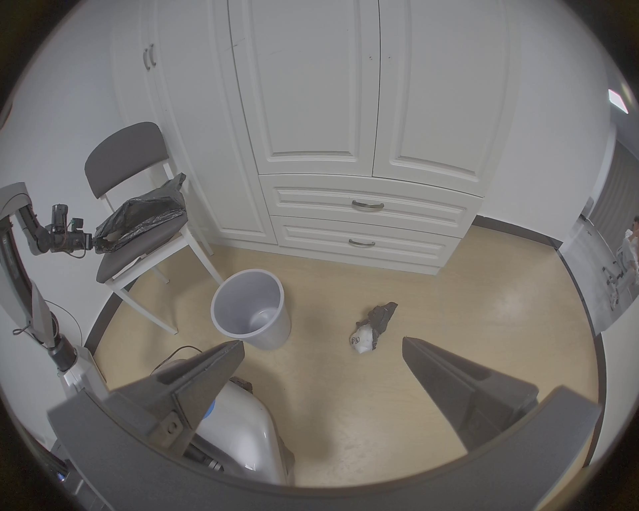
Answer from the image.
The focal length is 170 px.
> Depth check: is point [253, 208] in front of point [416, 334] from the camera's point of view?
no
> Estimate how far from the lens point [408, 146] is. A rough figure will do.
40 centimeters
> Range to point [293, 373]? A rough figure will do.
53 centimeters
